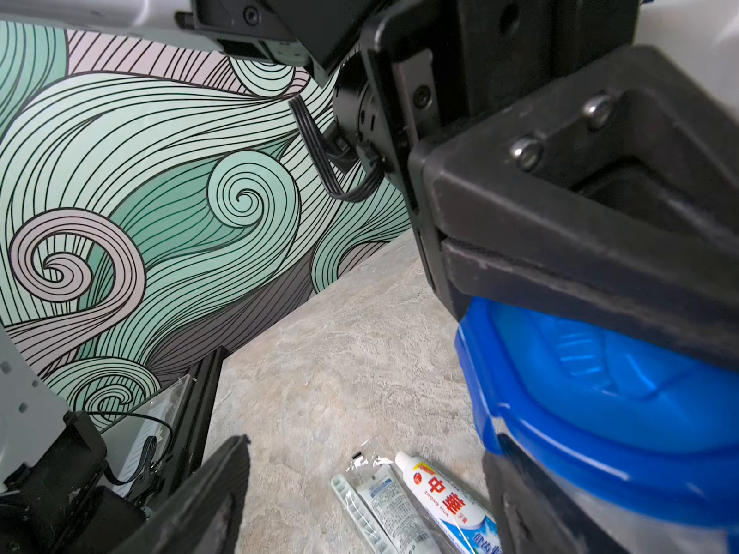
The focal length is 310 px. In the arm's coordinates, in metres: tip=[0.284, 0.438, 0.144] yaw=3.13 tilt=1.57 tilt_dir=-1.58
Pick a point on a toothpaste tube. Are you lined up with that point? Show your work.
Toothpaste tube: pixel (446, 498)
Where the gripper would land if it went straight down: below the image
Gap right in the image ≈ -0.006 m
Gap up in the image ≈ 0.051 m
Image right, in the arm's axes = (cos(yaw), sin(yaw)) = (cos(3.13), sin(3.13)) = (-1.000, 0.012)
Image up, in the arm's axes = (-sin(yaw), cos(yaw)) = (-0.012, -1.000)
Move = gap right × image right + gap up × image up = -0.006 × (-1.000, 0.012) + 0.051 × (-0.012, -1.000) = (0.005, -0.051) m
Goal = tip + move = (0.284, 0.438) + (0.005, -0.051) = (0.289, 0.387) m
Distance to move = √(0.005² + (-0.051)²) = 0.051 m
Lined up (within 0.02 m)? 0.051 ≥ 0.02, so no
